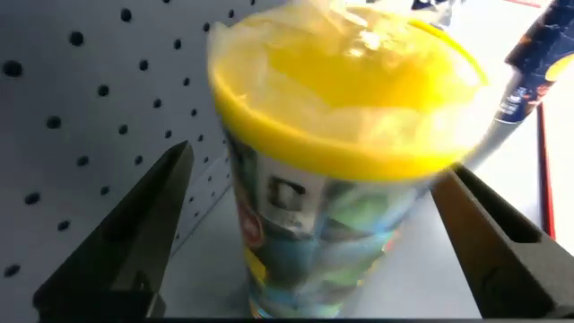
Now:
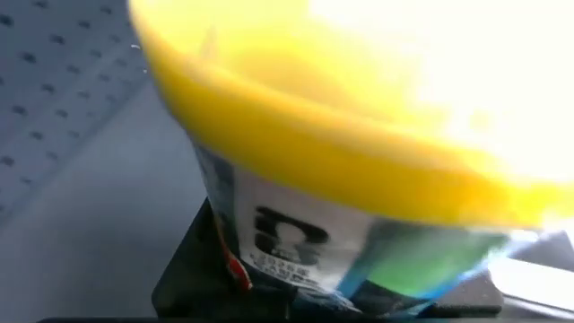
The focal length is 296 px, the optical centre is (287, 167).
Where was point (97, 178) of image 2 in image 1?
[229, 240]
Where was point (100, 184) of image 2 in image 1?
[232, 246]
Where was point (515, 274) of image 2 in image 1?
out of view
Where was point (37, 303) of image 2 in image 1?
out of view
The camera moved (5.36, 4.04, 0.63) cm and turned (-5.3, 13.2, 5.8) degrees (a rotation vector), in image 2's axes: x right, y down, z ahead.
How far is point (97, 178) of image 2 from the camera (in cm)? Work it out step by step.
Match in image 1: (229, 240)
Lens distortion: small
With the camera's turn undone = (229, 240) rotated by (5.3, -13.2, -5.8) degrees = (163, 225)
Parallax in x = 163 - 97 = 66 px
Pixels from centre = 163 - 287 = -124 px
Depth = (focal length * move right - pixels from centre * move ahead) / parallax = (296 * 5.36 - (-124) * 0.63) / 66 = (1586.56 - (-78.12)) / 66 = 1664.68 / 66 = 25.2 cm
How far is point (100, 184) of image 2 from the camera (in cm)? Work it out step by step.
Match in image 1: (232, 246)
Lens distortion: small
With the camera's turn undone = (232, 246) rotated by (5.3, -13.2, -5.8) degrees = (167, 231)
Parallax in x = 167 - 100 = 67 px
Pixels from centre = 167 - 287 = -120 px
Depth = (focal length * move right - pixels from centre * move ahead) / parallax = (296 * 5.36 - (-120) * 0.63) / 67 = (1586.56 - (-75.6)) / 67 = 1662.16 / 67 = 24.8 cm
